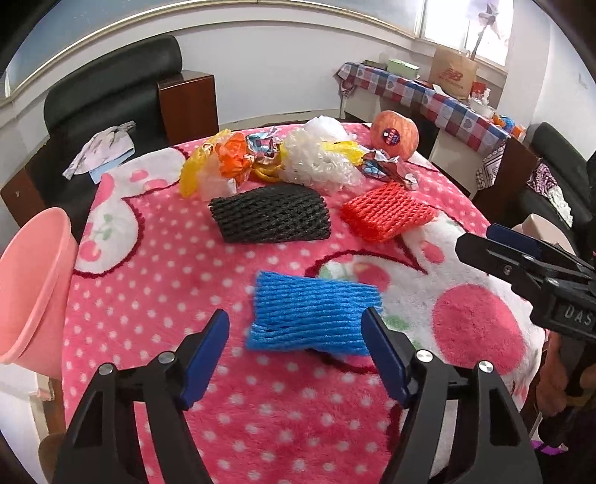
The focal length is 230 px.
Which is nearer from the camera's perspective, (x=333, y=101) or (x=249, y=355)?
(x=249, y=355)

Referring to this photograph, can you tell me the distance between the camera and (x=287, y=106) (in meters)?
1.44

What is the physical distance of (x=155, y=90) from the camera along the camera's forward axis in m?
0.73

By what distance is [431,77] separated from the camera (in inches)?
40.33

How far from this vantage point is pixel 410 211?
0.20m

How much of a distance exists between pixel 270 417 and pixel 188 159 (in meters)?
0.22

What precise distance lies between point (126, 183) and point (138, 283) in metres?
0.17

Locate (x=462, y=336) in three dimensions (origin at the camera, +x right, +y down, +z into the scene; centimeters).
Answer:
(13.9, 7.0, 14.5)

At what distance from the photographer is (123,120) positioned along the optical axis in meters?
0.71

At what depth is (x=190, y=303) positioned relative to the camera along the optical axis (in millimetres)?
157

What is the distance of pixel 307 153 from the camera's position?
18.3 centimetres

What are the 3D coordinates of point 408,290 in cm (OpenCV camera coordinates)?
(9.4, 3.2, 17.5)

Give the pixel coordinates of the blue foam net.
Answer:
(313, 317)

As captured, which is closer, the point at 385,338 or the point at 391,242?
the point at 385,338

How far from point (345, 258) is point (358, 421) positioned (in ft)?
0.42

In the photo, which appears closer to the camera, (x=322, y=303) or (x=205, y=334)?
(x=205, y=334)

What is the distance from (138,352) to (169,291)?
0.185 feet

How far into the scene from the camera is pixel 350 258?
19.3 centimetres
